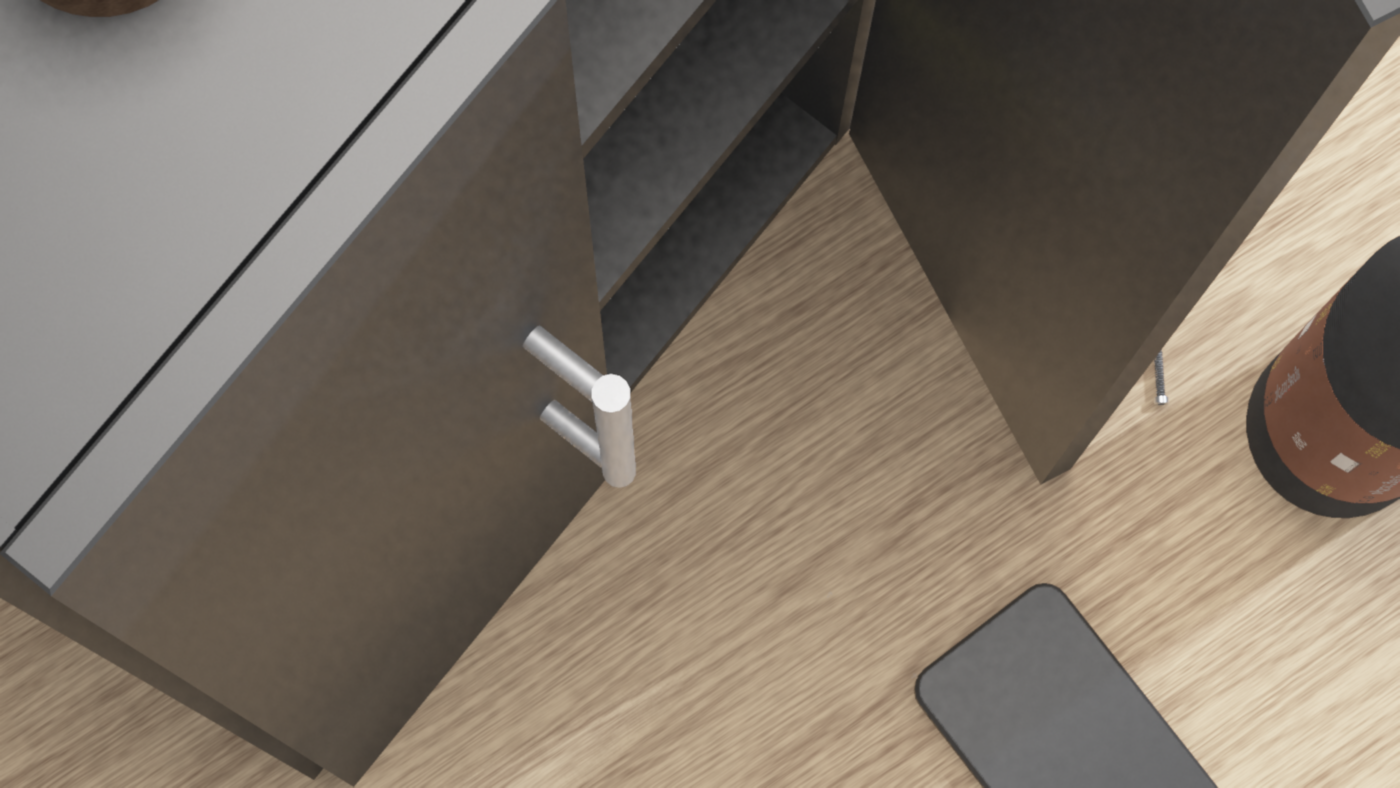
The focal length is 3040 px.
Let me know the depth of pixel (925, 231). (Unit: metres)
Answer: Around 1.21 metres.
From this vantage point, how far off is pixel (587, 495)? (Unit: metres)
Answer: Around 1.22 metres.
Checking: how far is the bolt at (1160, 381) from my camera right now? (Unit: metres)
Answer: Around 1.24 metres.
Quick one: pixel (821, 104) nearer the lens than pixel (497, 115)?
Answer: No.
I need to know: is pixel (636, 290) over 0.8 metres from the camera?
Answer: Yes.
